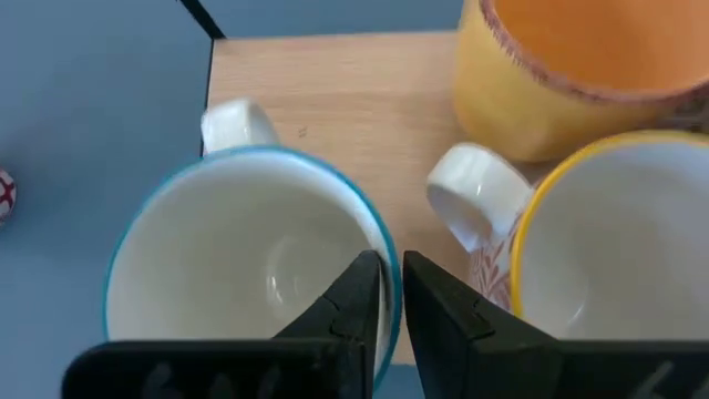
Q1. How far ahead of the fingertips is the held blue-rimmed mug at (x=249, y=266), measured along the gripper's pointing direction? In cm, please. Roughly is fine. Write numbers in words.
A1. Three centimetres.

Q2. Left/right offset of the held blue-rimmed mug at (x=249, y=266) with respect to the end effector? In cm, please. Roughly is fine. Write numbers in words.
A2. Five centimetres to the left.

Q3. how much left or right till im lined up with the yellow-rimmed mug at (x=620, y=244)
In cm, please. Roughly is fine. Write numbers in words.
A3. Eight centimetres to the right.

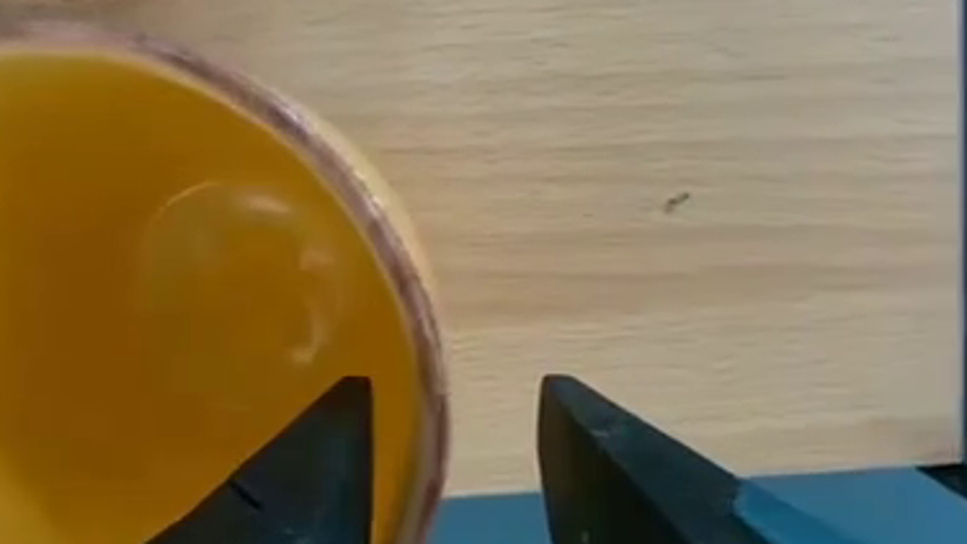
Q4. How far ahead of the fingertips is the yellow-orange mug at (x=42, y=339), measured along the gripper's pointing direction? In cm, please. Roughly is fine. Write numbers in words.
A4. Four centimetres.

Q5. Left/right offset of the yellow-orange mug at (x=42, y=339) with respect to the end effector? In cm, please. Roughly is fine. Write numbers in words.
A5. Seven centimetres to the left.

